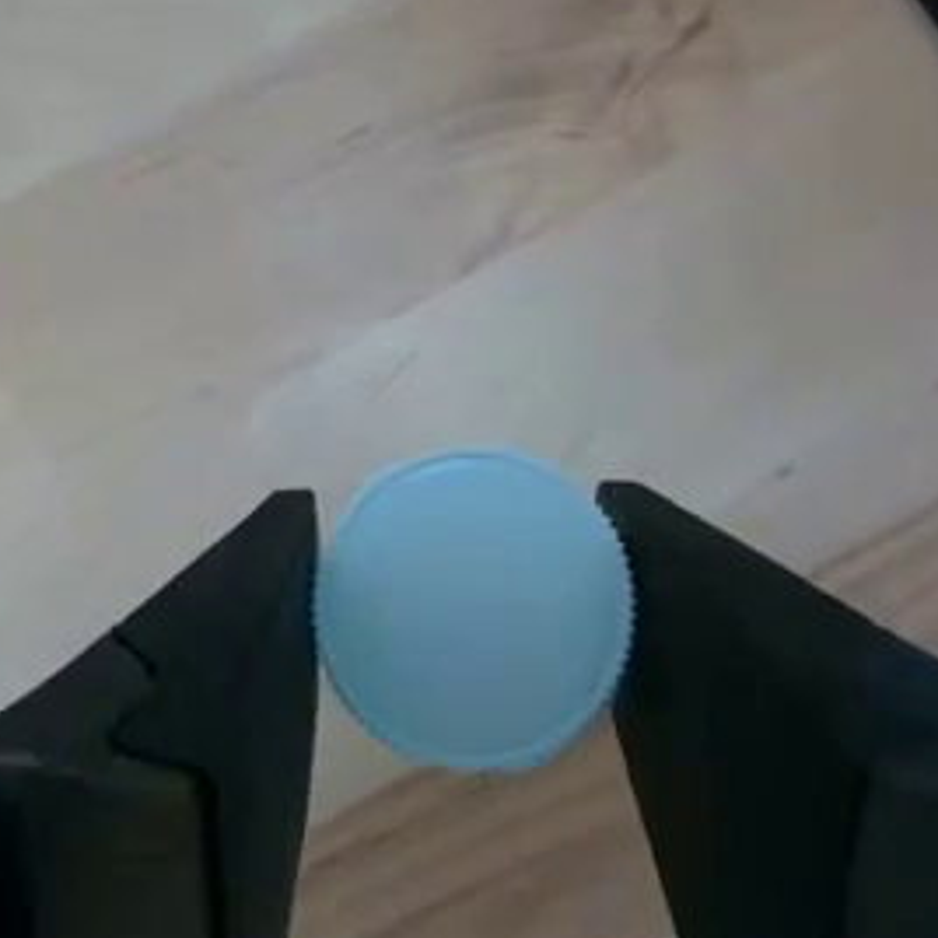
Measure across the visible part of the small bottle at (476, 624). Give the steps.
Physical size ~ 2.5 cm
Opposite edges: (476, 449), (476, 768)
Size in pixels = 768 - 449 = 319 px
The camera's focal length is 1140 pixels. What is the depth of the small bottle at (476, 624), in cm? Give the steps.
Distance = focal length * physical size / size in pixels = 1140 * 2.5 / 319 = 8.9 cm
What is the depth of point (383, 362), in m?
0.160
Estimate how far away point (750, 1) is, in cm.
16.7
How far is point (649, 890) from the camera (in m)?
0.145
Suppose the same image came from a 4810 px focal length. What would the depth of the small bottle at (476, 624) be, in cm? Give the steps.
Distance = focal length * physical size / size in pixels = 4810 * 2.5 / 319 = 37.7 cm
